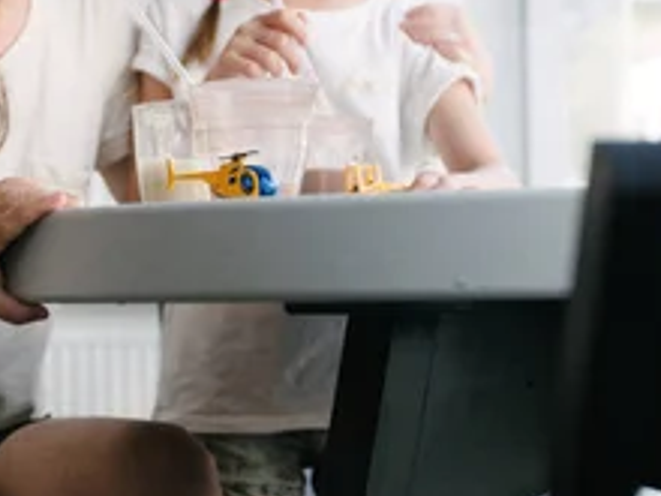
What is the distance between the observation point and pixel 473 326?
108cm

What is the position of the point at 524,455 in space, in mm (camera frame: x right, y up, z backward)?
(114, -123, -1137)

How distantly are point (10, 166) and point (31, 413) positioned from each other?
0.72 feet

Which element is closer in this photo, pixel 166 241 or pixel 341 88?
pixel 166 241

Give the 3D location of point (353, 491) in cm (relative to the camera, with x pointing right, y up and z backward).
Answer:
(1, -13, -104)

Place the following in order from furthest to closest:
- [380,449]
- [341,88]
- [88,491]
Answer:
[341,88]
[88,491]
[380,449]

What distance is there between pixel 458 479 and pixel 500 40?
3325mm

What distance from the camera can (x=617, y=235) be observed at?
35 centimetres

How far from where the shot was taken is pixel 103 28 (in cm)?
174

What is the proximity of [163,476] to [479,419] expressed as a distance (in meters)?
0.23

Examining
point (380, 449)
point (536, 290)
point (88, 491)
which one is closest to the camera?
point (536, 290)

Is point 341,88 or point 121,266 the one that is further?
point 341,88

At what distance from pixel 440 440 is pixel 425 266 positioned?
30 cm

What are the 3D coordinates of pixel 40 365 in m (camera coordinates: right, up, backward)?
(-0.25, -0.10, -1.59)

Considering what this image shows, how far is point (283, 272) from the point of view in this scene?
84 cm

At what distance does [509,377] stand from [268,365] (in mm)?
606

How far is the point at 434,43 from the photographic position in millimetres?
1841

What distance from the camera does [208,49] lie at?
6.12 ft

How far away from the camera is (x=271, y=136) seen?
1.34 meters

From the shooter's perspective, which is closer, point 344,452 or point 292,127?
point 344,452

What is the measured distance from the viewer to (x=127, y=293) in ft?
3.00

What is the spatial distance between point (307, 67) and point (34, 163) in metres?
0.26

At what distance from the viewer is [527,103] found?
166 inches
